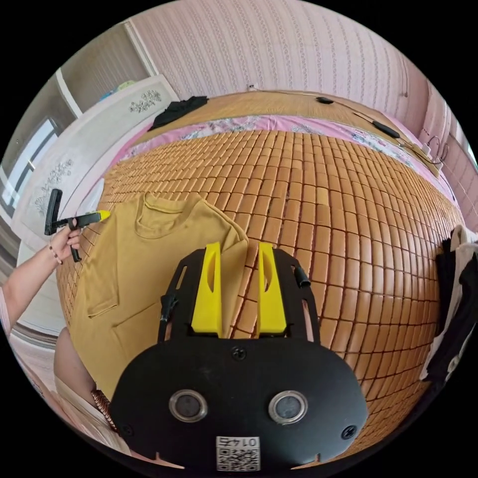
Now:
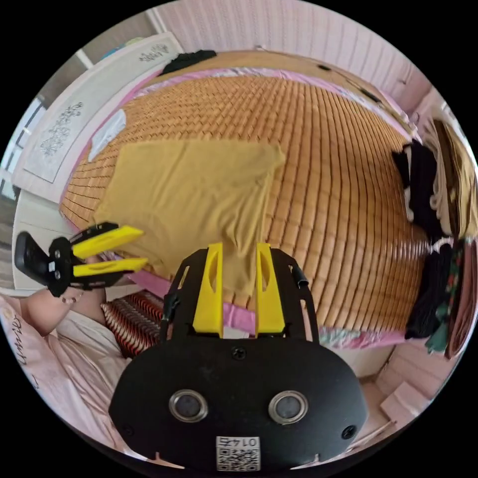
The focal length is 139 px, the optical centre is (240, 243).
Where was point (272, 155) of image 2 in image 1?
hidden
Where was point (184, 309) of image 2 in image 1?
on the gripper
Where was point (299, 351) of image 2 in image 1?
on the gripper
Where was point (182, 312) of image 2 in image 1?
on the gripper
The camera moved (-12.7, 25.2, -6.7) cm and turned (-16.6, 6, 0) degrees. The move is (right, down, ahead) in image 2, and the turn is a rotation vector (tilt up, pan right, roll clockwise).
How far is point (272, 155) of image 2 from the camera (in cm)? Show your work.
Same point in image 1: hidden, so can't triangulate
Depth ≈ 22.4 cm
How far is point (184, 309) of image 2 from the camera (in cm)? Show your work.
Same point in image 1: it moves with the camera, so can't triangulate
Depth ≈ 6.4 cm
